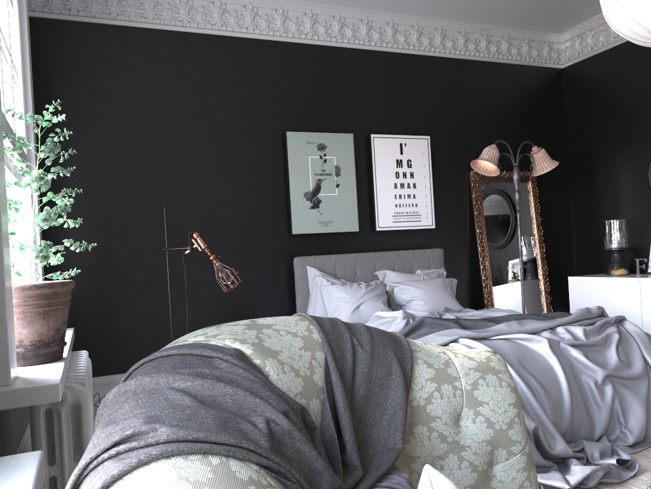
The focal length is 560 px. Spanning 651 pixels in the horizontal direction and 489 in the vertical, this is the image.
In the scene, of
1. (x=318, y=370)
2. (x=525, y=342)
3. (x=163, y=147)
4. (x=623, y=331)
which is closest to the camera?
(x=318, y=370)

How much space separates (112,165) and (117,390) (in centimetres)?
451

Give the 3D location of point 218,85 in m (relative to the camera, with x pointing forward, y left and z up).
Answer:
(5.55, 1.05, 1.68)

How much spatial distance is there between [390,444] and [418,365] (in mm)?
317

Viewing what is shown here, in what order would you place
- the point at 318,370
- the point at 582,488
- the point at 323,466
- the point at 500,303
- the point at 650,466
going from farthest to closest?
the point at 500,303 > the point at 650,466 > the point at 582,488 > the point at 318,370 > the point at 323,466

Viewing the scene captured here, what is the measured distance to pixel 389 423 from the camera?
1491 millimetres

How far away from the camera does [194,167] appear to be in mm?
5443

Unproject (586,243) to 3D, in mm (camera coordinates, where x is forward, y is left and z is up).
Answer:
(7085, -3280, 154)

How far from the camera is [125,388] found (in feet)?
3.45

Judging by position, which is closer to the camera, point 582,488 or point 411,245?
point 582,488

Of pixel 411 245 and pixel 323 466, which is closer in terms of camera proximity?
pixel 323 466

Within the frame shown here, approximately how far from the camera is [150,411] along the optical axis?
91 cm

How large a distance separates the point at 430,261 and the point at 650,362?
276 centimetres

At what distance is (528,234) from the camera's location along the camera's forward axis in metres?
6.90

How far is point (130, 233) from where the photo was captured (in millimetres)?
5200

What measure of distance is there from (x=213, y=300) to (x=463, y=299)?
9.63ft

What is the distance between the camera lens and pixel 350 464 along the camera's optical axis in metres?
1.31

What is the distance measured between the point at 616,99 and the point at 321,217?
378 centimetres

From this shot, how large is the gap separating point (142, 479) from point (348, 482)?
61 cm

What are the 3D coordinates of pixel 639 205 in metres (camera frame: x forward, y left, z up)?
(6.37, -3.55, 0.56)

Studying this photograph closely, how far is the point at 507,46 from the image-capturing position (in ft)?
22.5

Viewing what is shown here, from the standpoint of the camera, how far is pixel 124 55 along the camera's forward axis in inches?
205

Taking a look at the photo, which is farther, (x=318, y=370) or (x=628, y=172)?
(x=628, y=172)
